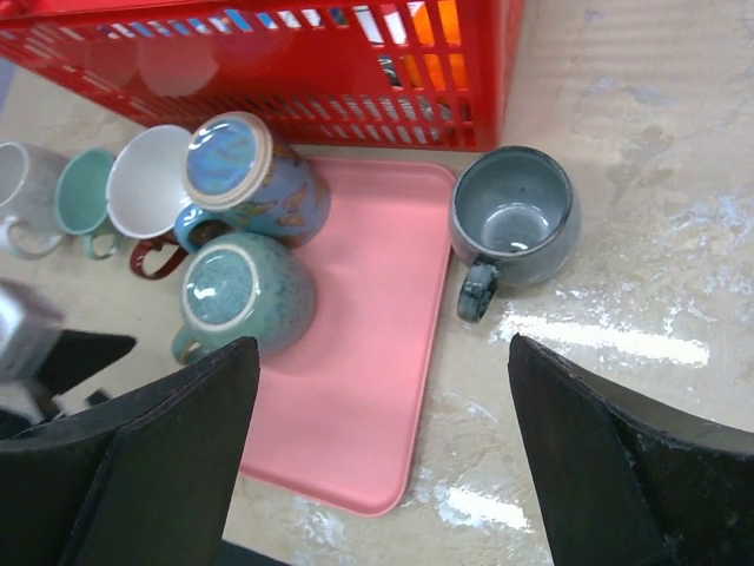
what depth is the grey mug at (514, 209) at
38.4 centimetres.
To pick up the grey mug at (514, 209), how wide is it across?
8.8 centimetres.
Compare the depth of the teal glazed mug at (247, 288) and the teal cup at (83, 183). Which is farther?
The teal cup.
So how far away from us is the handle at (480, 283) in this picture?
31.6 centimetres.
